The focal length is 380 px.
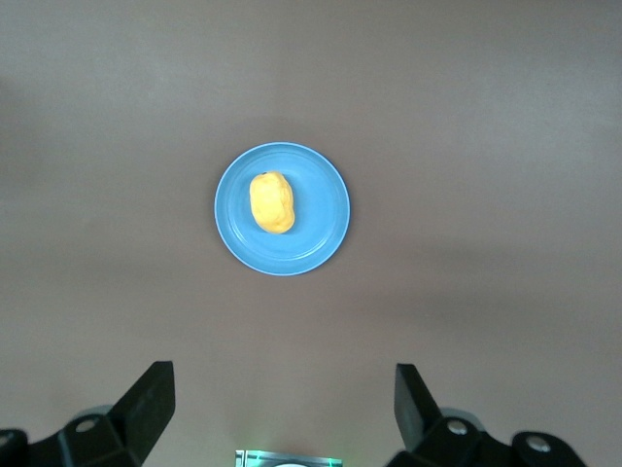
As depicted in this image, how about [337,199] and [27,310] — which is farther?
[27,310]

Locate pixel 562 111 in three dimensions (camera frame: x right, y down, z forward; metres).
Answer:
(0.358, -0.178, 0.536)

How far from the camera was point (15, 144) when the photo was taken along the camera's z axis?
0.557 m

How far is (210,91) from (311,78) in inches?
5.75

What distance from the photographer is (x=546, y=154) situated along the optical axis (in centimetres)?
54.9

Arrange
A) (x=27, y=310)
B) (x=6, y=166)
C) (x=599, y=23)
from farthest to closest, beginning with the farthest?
(x=27, y=310)
(x=6, y=166)
(x=599, y=23)

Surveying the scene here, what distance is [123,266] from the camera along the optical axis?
0.598m

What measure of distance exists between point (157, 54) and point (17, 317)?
0.486 m

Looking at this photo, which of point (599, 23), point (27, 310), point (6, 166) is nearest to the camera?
point (599, 23)

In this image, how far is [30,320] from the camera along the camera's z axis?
62.1cm

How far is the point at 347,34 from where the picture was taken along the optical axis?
0.518 m

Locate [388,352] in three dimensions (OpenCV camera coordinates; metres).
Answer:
(0.124, 0.195, 0.623)

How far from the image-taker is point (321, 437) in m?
0.663

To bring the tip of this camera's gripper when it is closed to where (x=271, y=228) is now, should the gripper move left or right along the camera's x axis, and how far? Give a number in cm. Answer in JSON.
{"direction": "left", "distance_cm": 4.9}

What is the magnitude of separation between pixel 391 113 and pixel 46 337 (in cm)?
66.6

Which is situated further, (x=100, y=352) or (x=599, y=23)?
(x=100, y=352)

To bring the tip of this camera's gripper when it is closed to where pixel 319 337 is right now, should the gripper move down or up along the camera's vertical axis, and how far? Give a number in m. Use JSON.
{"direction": "down", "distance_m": 0.108}

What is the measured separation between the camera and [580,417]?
2.106 ft

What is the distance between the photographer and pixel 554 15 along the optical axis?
50.9 centimetres

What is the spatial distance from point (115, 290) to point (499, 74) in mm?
669

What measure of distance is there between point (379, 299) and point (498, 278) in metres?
0.189

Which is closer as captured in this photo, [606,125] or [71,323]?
[606,125]

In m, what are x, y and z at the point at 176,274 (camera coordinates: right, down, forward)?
(-0.219, 0.064, 0.600)

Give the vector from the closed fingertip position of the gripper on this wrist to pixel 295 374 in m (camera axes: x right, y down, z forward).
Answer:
(-0.019, 0.175, 0.472)

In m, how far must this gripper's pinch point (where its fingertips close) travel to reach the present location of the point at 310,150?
0.415

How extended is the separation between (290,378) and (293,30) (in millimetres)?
541

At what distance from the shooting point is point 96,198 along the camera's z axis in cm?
57.4
